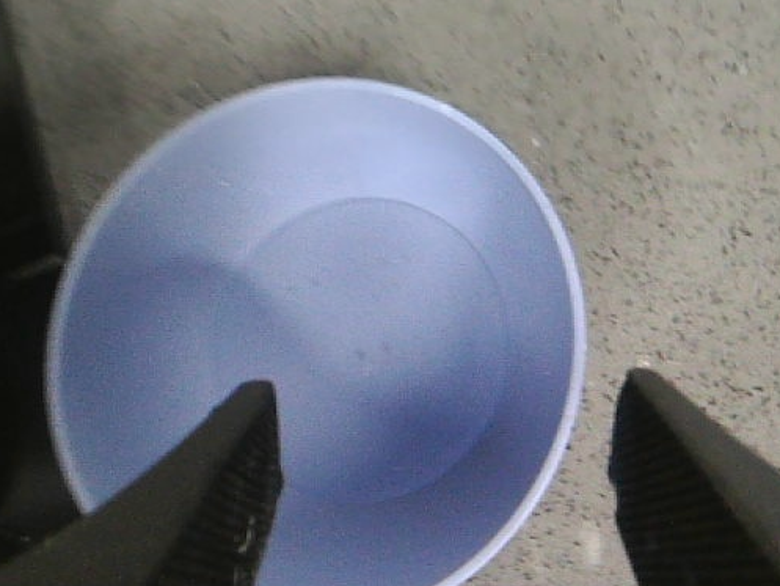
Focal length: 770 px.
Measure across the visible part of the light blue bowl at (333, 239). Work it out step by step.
True size ≈ 15.0 cm
Edges: (100, 206), (548, 479)
Size in pixels = √((548 - 100)² + (479 - 206)²) = 525 px
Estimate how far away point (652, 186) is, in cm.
28.3
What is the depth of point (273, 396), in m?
0.110
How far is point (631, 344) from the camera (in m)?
0.270
